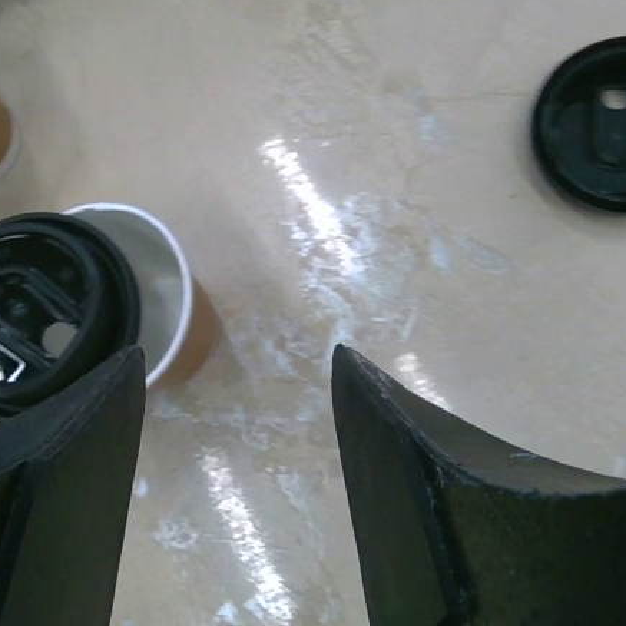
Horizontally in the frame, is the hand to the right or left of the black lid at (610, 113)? Left.
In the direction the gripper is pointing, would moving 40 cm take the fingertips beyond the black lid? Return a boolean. True
